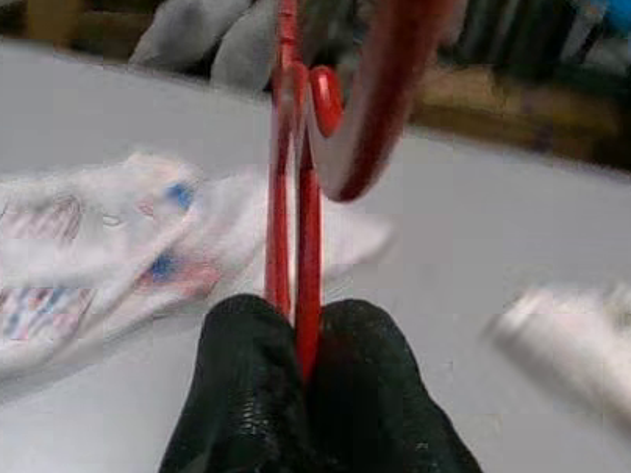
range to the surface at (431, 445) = 65mm
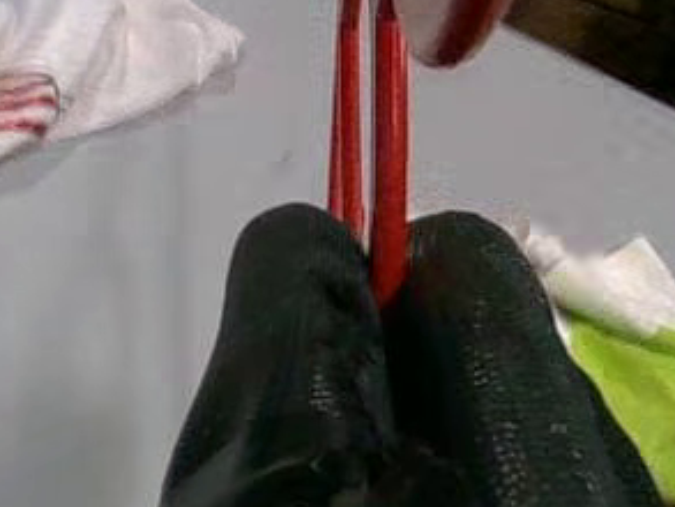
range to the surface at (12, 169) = 355mm
